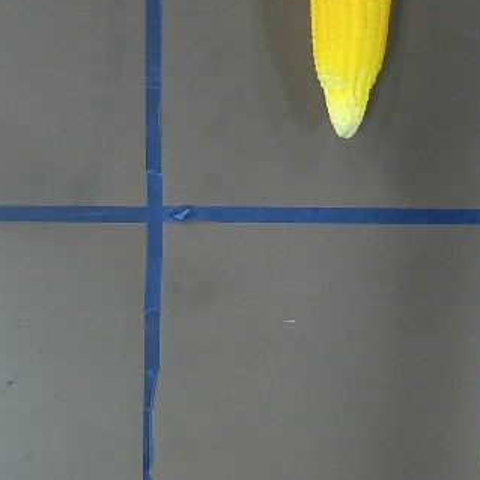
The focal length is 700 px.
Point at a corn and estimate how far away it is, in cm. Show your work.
Location: (348, 9)
Edges: (315, 59), (382, 59)
Apparent size = 382 − 315 = 67 px
Real size ≈ 3.8 cm
Depth = focal length × real size / apparent size = 700 × 3.8 / 67 = 39.7 cm
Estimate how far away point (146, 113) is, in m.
0.430
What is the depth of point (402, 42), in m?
0.430
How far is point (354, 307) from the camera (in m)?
0.460
